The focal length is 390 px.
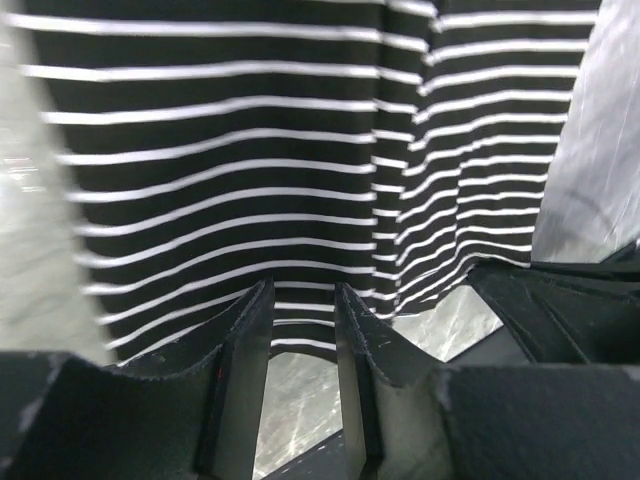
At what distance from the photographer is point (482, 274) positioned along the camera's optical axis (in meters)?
0.211

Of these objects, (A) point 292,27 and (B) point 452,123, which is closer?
(A) point 292,27

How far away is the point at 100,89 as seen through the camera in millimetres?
97

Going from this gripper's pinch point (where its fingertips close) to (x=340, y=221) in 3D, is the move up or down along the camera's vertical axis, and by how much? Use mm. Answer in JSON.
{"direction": "up", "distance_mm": 25}

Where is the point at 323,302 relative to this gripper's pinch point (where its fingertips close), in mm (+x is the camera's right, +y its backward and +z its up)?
(8, -15, -7)

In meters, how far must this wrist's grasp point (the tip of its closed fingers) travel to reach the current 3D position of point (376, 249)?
0.034

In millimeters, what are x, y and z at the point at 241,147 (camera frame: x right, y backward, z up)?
(-24, -123, 30)

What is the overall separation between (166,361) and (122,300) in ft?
0.236

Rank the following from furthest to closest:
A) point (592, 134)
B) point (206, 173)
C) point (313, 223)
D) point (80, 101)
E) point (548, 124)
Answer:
point (592, 134), point (548, 124), point (313, 223), point (206, 173), point (80, 101)

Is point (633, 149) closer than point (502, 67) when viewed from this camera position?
No

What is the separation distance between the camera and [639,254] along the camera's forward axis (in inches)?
13.48

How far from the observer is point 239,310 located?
10.9cm

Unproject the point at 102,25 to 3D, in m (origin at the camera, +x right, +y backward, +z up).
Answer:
(-0.050, -0.090, 0.051)

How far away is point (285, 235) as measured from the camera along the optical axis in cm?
14.6

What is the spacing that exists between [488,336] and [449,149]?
184 millimetres

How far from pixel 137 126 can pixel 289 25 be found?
1.94 inches

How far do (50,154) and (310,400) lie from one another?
0.175m

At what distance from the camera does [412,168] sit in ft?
0.488

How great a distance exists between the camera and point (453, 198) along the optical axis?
0.175 meters

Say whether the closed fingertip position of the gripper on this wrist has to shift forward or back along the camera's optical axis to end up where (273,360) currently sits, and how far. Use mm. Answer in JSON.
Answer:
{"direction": "forward", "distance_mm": 38}

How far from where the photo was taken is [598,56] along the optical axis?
0.628ft

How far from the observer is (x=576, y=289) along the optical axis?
0.184 meters

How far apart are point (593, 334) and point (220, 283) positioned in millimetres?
171

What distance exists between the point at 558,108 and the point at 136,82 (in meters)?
0.165

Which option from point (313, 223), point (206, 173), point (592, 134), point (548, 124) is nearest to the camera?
point (206, 173)

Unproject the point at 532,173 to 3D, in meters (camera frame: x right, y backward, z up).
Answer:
(0.100, -0.181, 0.032)
